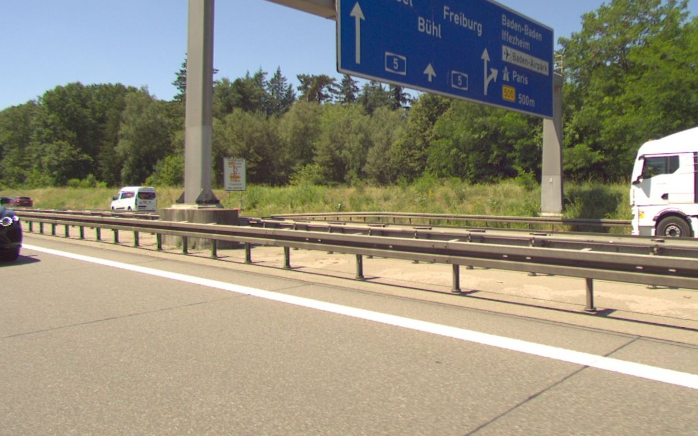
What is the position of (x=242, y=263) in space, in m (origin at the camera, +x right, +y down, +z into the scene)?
(-2.10, 0.87, 11.87)

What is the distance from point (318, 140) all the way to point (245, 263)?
214ft

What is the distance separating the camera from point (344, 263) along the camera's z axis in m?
11.7

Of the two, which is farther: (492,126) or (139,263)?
(492,126)

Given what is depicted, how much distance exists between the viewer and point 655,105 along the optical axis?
32.0 m

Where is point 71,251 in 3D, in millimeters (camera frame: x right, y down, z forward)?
(-6850, 767, 15208)

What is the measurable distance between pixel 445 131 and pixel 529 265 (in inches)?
1512

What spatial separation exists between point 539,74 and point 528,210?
23.2ft

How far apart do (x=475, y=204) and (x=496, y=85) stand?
1086 cm

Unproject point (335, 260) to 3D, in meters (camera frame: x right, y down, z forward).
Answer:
(-0.26, 0.86, 11.94)

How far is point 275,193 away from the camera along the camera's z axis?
165 ft

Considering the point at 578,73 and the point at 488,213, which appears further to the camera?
the point at 578,73

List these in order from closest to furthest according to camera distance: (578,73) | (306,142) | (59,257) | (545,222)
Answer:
(59,257) < (545,222) < (578,73) < (306,142)

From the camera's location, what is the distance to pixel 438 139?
4889cm

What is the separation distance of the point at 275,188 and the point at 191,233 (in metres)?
39.1

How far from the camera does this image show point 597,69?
36872 millimetres

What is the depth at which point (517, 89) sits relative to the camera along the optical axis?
25.0 m

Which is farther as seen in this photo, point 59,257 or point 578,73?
point 578,73

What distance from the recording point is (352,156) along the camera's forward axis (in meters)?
73.3

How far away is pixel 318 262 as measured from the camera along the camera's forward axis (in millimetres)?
11862

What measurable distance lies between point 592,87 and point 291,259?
31.7 metres

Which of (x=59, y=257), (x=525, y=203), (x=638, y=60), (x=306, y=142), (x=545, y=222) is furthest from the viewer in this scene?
(x=306, y=142)

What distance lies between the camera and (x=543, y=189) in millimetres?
31708
